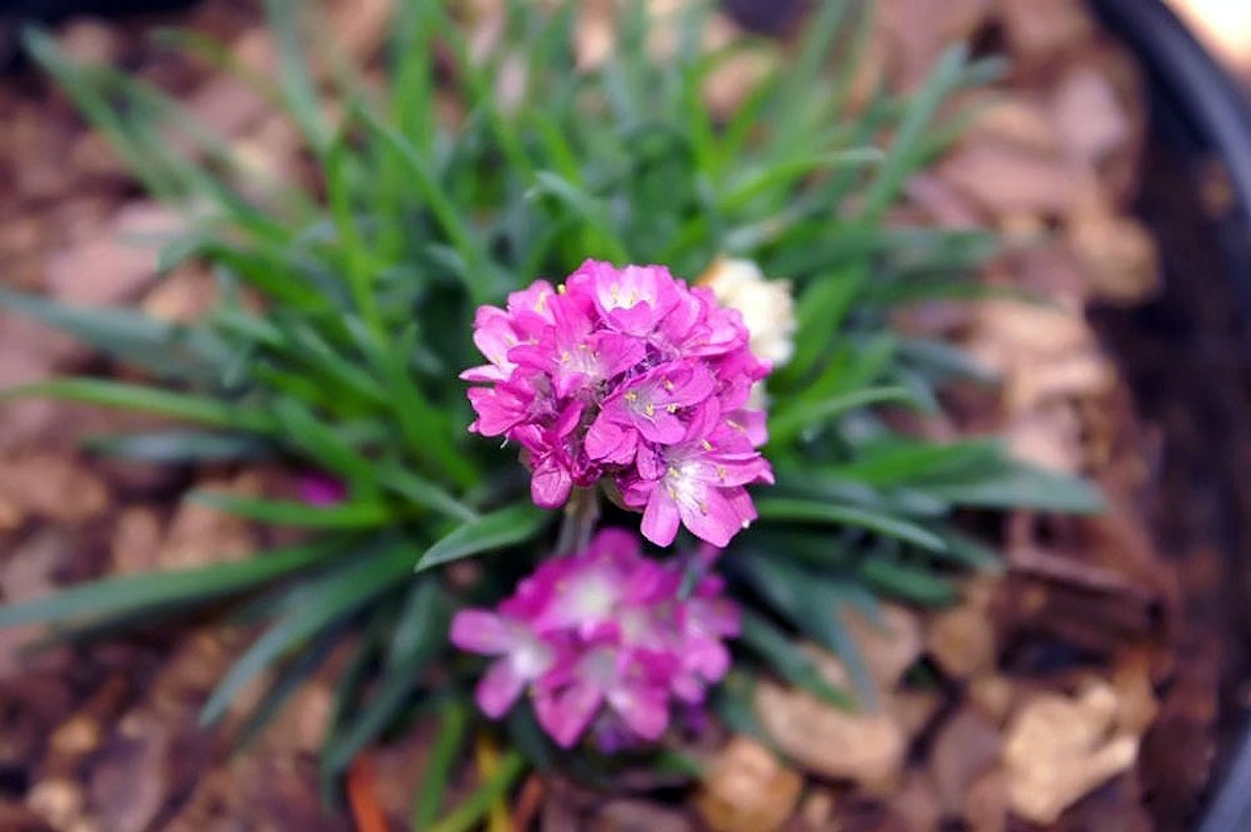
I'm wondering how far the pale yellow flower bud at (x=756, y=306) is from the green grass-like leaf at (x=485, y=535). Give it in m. 0.039
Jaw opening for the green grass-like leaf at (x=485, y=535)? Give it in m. 0.004
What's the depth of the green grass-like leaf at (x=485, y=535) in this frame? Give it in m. 0.188
